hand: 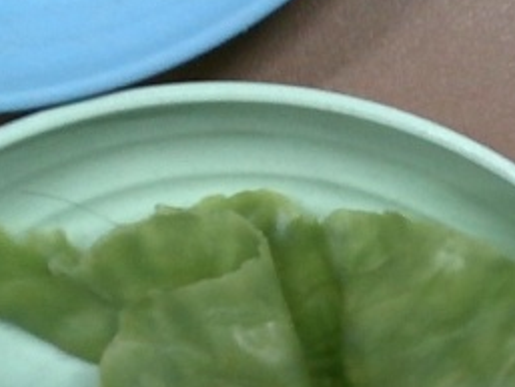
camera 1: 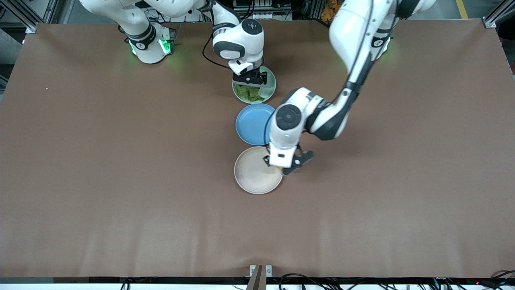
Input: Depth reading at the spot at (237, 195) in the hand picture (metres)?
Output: 0.157 meters.
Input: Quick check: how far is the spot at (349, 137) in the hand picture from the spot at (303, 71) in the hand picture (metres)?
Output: 0.026 meters.
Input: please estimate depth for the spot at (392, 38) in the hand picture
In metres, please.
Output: 0.168 meters.
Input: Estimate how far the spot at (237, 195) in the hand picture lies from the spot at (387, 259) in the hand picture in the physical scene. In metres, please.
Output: 0.033 meters.
